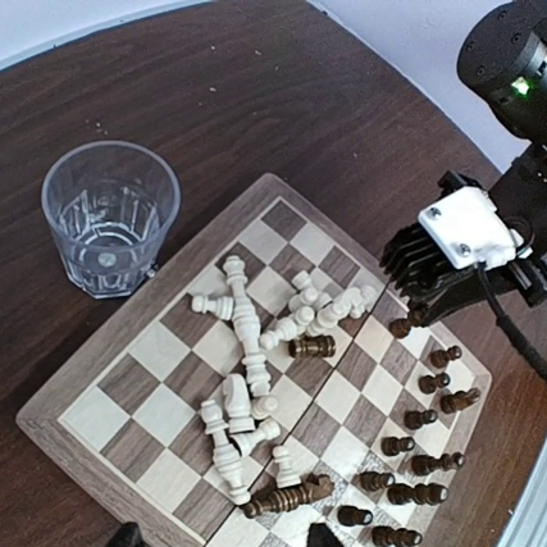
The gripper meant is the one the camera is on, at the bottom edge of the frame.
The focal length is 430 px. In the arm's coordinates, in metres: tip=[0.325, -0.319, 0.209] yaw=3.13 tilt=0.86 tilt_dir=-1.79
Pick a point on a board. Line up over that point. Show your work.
Board: pixel (114, 416)
Where the gripper would land: (159, 514)
Error right in the picture ≈ -0.032 m
Error up in the picture ≈ 0.060 m
Picture right, in the arm's axes = (cos(yaw), sin(yaw)) = (cos(3.13), sin(3.13)) = (-1.000, 0.012)
Picture up, in the arm's axes = (-sin(yaw), cos(yaw)) = (-0.012, -1.000)
Move = error right × picture right + error up × picture up = -0.032 × (-1.000, 0.012) + 0.060 × (-0.012, -1.000) = (0.031, -0.060) m
Goal = tip + move = (0.325, -0.319) + (0.031, -0.060) = (0.356, -0.379) m
Distance to move = √(0.031² + (-0.060)²) = 0.068 m
Already lined up (within 0.02 m)? 0.068 ≥ 0.02, so no
